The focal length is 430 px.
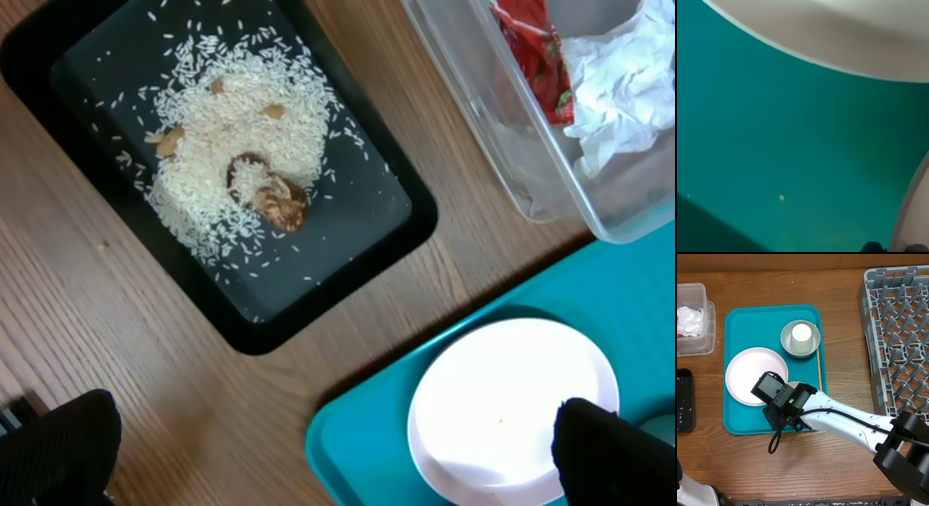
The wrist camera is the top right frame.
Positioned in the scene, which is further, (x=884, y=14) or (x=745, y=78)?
(x=745, y=78)

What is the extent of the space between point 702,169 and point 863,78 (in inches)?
2.39

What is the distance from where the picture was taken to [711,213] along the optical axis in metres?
0.15

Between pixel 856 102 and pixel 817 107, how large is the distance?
0.49 inches

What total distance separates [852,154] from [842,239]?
2.8cm

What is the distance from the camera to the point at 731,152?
0.14 m

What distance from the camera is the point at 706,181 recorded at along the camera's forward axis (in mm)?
148

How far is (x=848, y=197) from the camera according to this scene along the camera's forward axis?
0.13m

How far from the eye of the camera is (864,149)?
13.0 cm

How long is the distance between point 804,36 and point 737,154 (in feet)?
0.15

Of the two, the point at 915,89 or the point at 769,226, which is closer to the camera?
the point at 915,89

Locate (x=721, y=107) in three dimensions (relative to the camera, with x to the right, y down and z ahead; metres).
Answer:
(-0.025, -0.006, 0.142)

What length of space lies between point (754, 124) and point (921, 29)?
0.06 metres

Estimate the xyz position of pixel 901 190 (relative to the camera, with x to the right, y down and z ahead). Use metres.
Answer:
(0.030, 0.020, 0.128)

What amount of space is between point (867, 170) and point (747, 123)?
41mm

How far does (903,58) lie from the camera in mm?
114

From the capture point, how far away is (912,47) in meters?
0.12

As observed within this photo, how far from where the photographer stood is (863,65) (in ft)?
0.38

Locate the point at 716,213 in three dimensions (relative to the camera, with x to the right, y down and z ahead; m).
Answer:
(-0.027, 0.029, 0.149)

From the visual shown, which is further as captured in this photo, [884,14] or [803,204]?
[803,204]

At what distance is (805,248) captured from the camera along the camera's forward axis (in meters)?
0.14
